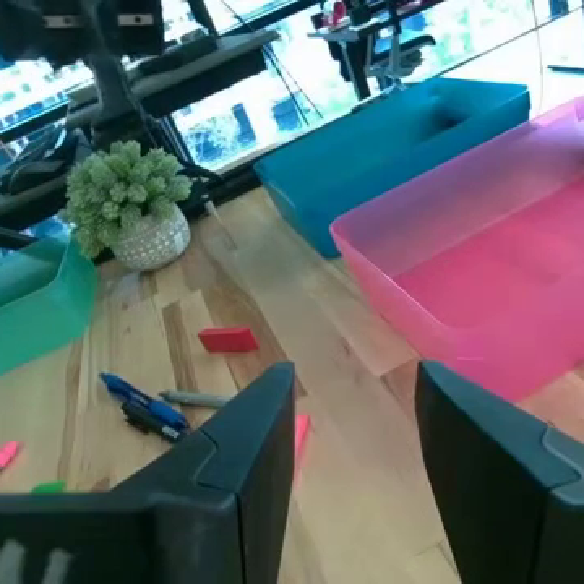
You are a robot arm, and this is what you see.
Q: Coming at the pink eraser at pixel <12, 446> from the side nearest the gripper: is that from the right or left in the image?
A: right
Q: If the blue pen at pixel <119, 388> gets towed away from the middle of the image, which side goes last, left or right?
A: right
Q: When shrinking the frame from the left edge only, which survives the crop longest, the pink eraser at pixel <12, 446> or the red eraser at pixel <231, 339>?
A: the red eraser
Q: If the red eraser at pixel <231, 339> were spun around to face directly toward the black pen at pixel <141, 419>, which side of the picture would it be facing, left or right?
A: left
Q: To put the blue pen at pixel <119, 388> at the image centre by turning the camera, should the camera turn right or left?
A: left
